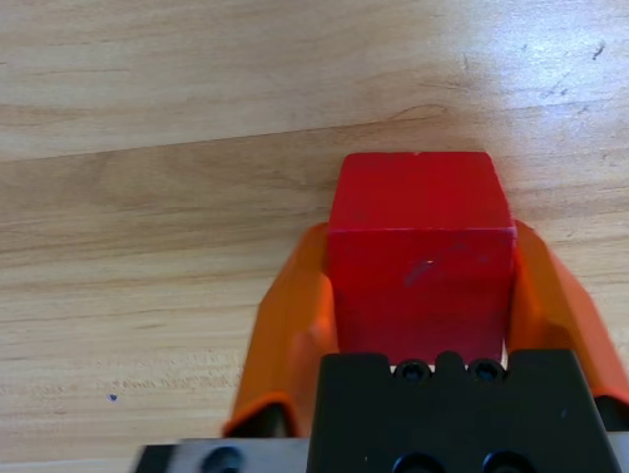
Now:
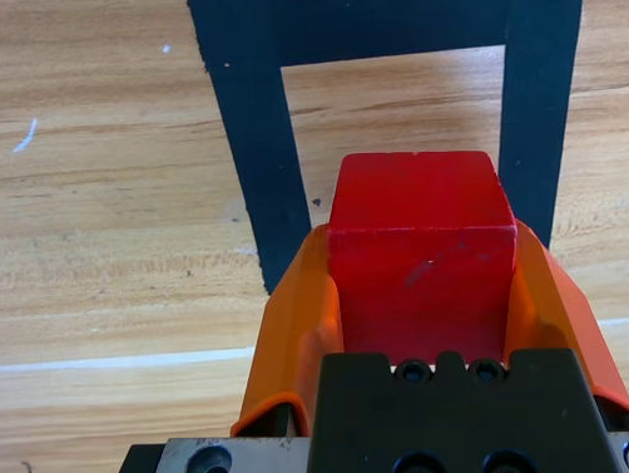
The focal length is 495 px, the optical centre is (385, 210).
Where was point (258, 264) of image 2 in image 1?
out of view
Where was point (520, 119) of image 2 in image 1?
out of view
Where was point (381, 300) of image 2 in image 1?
moved
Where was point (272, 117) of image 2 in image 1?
out of view
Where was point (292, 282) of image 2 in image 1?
on the gripper
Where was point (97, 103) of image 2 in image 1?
out of view
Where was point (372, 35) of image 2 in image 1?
out of view
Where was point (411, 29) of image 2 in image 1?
out of view
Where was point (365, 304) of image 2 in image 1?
moved
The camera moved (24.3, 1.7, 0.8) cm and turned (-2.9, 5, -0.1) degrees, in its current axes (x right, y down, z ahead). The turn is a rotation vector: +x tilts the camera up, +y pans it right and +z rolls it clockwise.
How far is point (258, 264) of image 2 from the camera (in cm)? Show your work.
Same point in image 1: out of view, so can't triangulate
Depth by eye ≈ 17.4 cm
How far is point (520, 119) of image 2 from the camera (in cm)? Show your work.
Same point in image 1: out of view, so can't triangulate
Depth by eye ≈ 14.7 cm
